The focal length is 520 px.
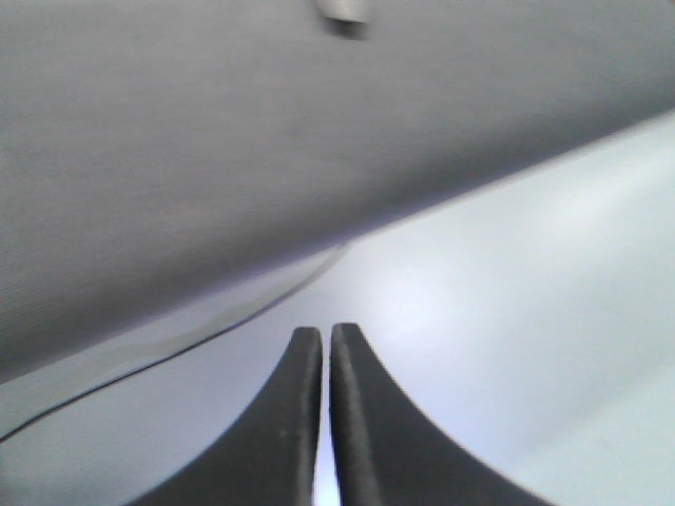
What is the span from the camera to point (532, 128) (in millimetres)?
475

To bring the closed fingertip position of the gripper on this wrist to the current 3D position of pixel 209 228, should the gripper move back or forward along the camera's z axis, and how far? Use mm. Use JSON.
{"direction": "forward", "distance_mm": 253}

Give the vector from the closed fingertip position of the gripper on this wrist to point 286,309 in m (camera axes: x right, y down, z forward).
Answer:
(-0.084, 0.143, 1.010)

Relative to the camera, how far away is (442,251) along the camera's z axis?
128.0cm

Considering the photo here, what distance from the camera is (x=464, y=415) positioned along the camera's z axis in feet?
3.58

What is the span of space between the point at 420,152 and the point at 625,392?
104.1cm

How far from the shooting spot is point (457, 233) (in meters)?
1.30

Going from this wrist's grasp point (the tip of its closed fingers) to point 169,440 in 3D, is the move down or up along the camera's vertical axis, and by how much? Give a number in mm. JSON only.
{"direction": "down", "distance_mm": 358}

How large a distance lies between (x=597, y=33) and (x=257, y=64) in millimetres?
357

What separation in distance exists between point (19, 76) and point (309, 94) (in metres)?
0.23

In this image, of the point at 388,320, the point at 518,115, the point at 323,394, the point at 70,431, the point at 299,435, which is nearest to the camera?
the point at 299,435

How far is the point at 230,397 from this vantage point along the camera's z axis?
1020mm

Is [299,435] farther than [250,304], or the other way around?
[250,304]

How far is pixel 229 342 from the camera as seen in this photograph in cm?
107.5

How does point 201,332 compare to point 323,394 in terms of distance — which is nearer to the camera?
point 323,394

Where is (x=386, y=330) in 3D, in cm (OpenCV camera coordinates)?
(13.8, 22.7, 117.0)

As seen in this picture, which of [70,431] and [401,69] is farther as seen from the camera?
[70,431]

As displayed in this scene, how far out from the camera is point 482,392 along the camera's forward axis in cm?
112.1

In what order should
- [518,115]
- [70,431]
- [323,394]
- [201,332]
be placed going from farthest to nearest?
1. [201,332]
2. [70,431]
3. [518,115]
4. [323,394]

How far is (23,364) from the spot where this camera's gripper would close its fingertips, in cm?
27.7

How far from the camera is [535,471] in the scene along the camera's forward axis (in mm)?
1070

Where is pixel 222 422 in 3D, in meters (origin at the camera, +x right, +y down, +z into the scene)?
(-0.195, 0.366, 0.996)

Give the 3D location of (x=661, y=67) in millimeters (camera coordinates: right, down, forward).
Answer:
(343, -165, 536)

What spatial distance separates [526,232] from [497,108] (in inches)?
36.85

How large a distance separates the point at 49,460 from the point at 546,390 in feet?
3.29

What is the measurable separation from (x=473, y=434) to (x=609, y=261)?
0.59m

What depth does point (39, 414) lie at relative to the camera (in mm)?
964
